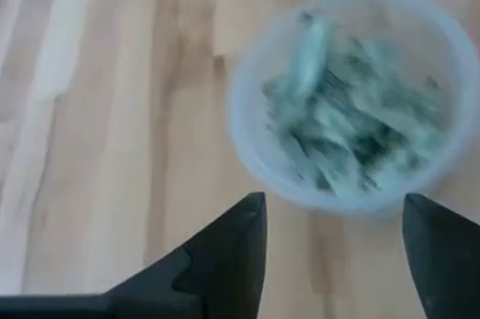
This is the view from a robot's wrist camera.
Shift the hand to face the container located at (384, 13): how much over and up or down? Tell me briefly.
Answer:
Move 3.1 centimetres to the right and 4.5 centimetres up.
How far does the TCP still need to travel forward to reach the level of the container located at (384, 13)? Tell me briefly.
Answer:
The container located at (384, 13) is 11.2 centimetres ahead.
